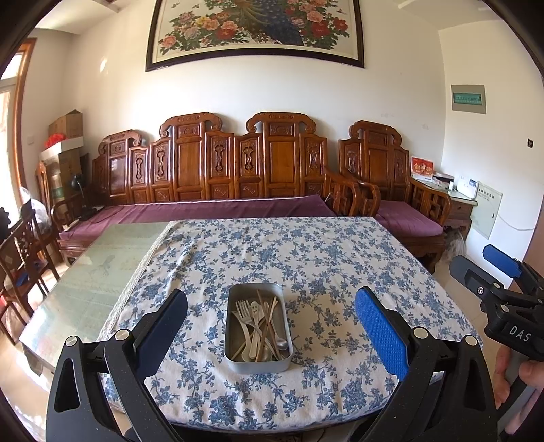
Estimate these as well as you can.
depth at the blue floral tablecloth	319 mm
